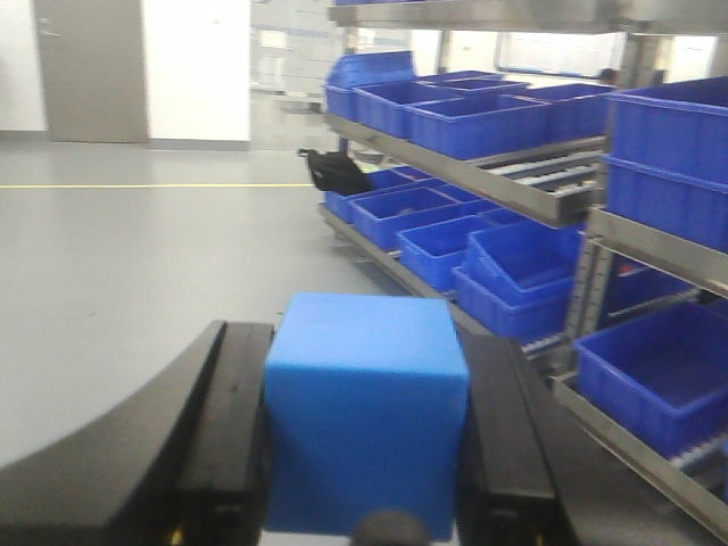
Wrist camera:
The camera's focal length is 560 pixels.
nearer of the blue block at <366, 421> and the spot at pixel <557, 266> ... The blue block at <366, 421>.
the spot at pixel <571, 116> distance from viewpoint ... 6.3 feet.
depth of the spot at pixel <507, 456> ... 0.3 feet.
the spot at pixel <328, 191> distance from lens ... 9.7 feet.
the spot at pixel <99, 341> depth value ... 6.7 feet.
farther item, the spot at pixel <168, 449> vs the spot at pixel <554, 245> ... The spot at pixel <554, 245>.
